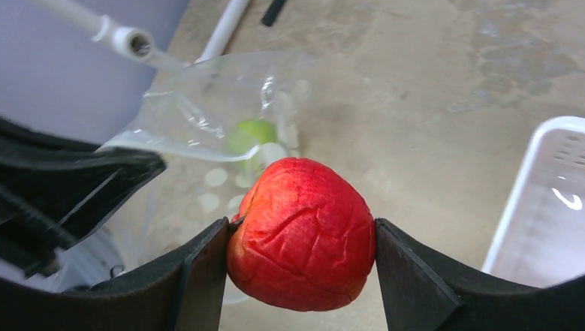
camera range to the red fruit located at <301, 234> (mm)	115
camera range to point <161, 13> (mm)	622
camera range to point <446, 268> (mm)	82
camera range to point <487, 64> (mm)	331
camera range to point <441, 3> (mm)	371
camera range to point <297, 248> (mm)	114
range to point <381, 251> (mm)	123
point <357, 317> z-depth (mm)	345
